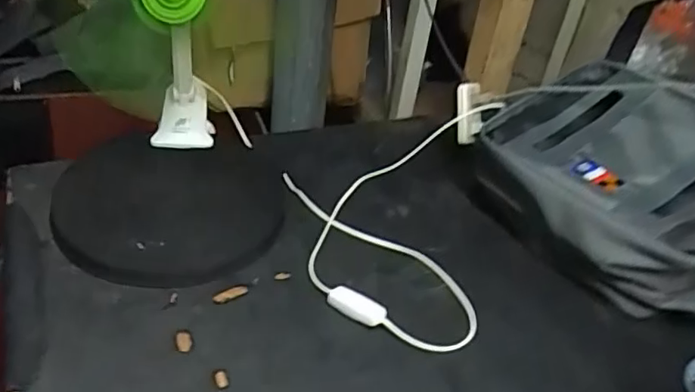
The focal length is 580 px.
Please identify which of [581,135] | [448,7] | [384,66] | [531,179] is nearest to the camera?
[531,179]

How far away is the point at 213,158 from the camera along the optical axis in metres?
0.763

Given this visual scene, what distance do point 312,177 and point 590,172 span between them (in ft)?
1.047

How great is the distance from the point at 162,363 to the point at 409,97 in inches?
42.06

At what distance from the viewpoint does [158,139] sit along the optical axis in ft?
2.469

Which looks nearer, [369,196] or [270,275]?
[270,275]

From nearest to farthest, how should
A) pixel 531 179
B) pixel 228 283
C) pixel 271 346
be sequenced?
pixel 271 346
pixel 228 283
pixel 531 179

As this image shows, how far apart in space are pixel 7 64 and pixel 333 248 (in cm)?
118.8

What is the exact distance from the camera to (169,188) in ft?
2.246

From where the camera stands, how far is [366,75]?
4.806 feet

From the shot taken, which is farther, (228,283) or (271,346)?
(228,283)

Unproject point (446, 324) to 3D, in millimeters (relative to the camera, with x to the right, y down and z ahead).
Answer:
(93, 128, 595)

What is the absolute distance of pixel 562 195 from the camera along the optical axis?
65.3cm

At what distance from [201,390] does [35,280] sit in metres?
0.240

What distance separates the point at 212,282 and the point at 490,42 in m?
0.798

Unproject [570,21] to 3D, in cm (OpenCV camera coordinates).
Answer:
(49.5, -39.7, 149.1)

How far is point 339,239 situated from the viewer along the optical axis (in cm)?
70.0

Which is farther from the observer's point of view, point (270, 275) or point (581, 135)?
point (581, 135)

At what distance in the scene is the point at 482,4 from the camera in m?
1.161

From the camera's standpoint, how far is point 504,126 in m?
0.747

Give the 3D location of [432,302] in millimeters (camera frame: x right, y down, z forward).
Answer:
(85, 112, 627)

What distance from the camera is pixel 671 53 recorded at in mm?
817

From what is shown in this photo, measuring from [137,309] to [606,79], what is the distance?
2.095 feet
